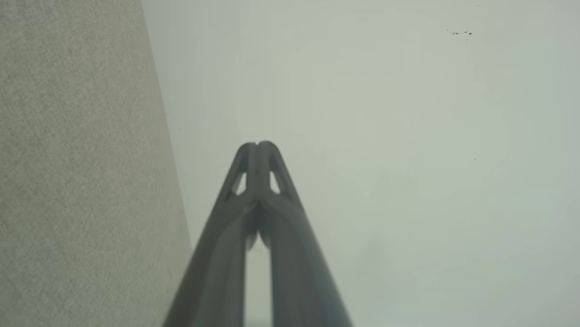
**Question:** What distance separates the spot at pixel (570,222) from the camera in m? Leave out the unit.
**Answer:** 0.829

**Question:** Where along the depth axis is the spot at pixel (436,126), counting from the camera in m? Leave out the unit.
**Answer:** 0.691

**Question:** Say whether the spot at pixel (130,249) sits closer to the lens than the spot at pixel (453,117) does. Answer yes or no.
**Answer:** yes

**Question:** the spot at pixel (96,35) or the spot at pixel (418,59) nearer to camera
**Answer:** spot at pixel (96,35)

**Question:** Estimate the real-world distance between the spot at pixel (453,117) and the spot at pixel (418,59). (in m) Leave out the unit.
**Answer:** 0.166

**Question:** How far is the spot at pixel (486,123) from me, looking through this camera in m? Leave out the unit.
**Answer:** 0.692

